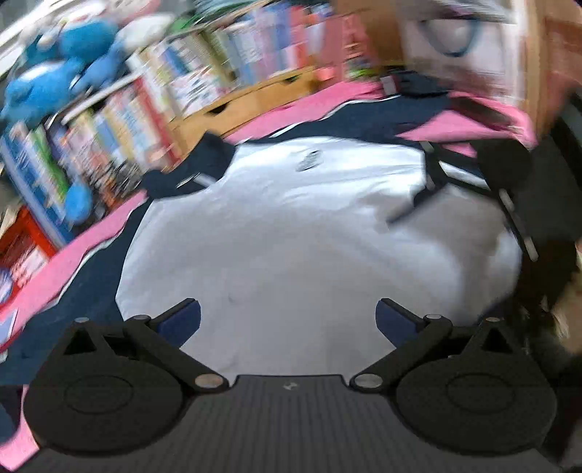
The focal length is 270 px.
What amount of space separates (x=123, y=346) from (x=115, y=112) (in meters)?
0.579

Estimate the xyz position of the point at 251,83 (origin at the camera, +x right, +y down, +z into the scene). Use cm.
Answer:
(-10.0, -38.8, 62.0)

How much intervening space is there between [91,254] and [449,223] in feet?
1.407

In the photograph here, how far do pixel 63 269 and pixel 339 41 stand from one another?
795 mm

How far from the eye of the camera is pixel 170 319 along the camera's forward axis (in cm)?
9.8

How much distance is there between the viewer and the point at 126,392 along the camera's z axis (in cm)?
4.7

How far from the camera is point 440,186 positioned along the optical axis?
0.177 metres

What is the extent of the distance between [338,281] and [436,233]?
0.087 m

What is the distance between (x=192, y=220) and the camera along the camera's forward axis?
0.995ft

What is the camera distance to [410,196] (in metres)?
0.226

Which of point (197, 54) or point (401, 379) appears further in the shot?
point (197, 54)

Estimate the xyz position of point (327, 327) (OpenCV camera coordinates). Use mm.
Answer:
(21, 55, 153)

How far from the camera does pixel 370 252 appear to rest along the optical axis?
184 millimetres

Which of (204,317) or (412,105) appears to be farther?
(412,105)

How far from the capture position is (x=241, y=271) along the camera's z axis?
0.657ft

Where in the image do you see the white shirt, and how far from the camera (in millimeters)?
(291, 225), 238 millimeters

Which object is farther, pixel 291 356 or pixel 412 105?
pixel 412 105

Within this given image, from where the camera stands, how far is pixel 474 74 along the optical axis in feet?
1.353
